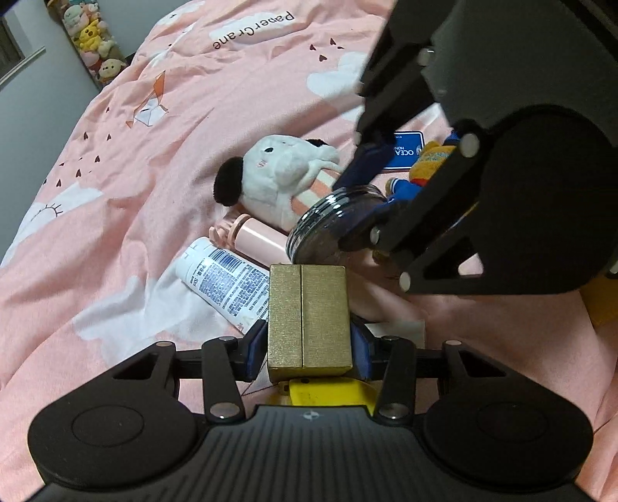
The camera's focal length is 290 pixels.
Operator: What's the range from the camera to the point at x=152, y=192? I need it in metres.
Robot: 0.257 m
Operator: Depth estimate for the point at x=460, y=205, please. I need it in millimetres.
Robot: 85 mm
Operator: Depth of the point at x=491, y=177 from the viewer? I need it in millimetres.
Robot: 64 mm
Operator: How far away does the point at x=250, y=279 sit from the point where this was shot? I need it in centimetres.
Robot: 21.9 cm
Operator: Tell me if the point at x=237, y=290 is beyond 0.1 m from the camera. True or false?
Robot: true
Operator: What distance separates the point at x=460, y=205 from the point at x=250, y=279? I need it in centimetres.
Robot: 16.8 cm
